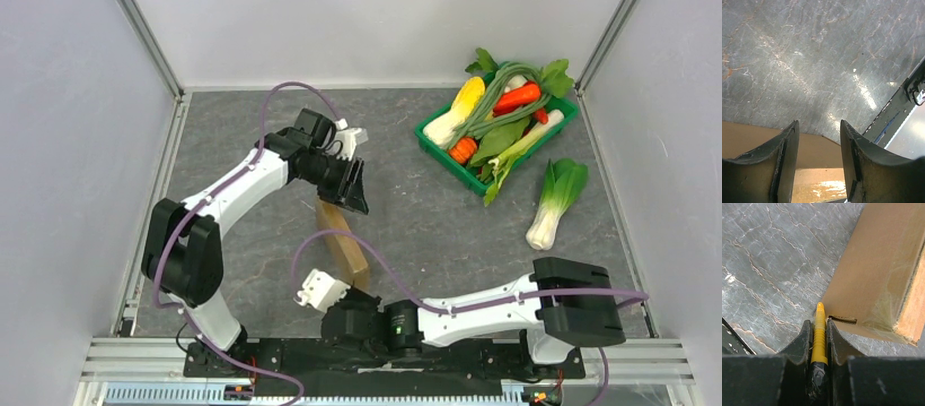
range to the spot at (722, 105): 208 mm
the spot at (752, 132) depth estimate: 205 mm
camera-to-metal rail located at (894, 114) distance: 453 mm
the metal rail located at (894, 114) to the box located at (747, 137) straight line: 389 mm
line length the spot at (850, 123) to the spot at (877, 27): 203 mm
proximity winner the spot at (837, 134) vs the box located at (747, 137): The box located at (747, 137)
estimated depth of the spot at (863, 108): 371 mm
